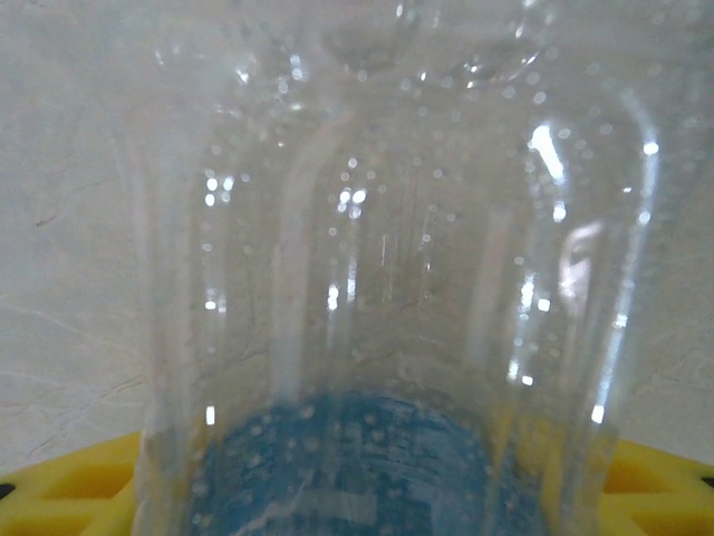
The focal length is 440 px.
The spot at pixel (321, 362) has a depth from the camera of 4.2 inches.
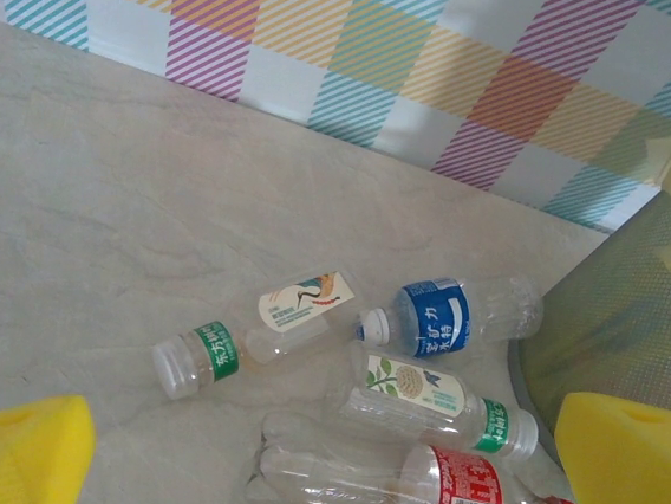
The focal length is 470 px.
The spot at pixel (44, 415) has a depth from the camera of 3.1 inches.
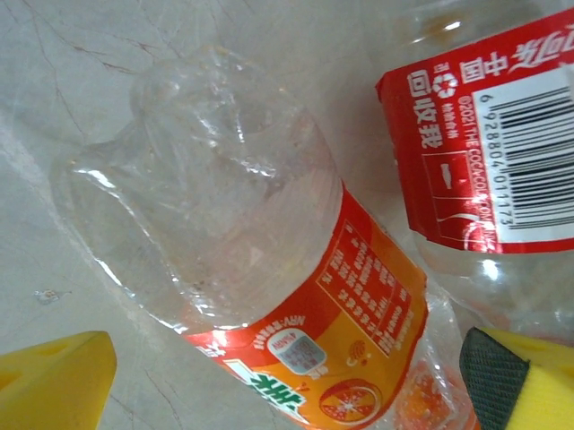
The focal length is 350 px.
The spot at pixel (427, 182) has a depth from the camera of 3.3 inches.
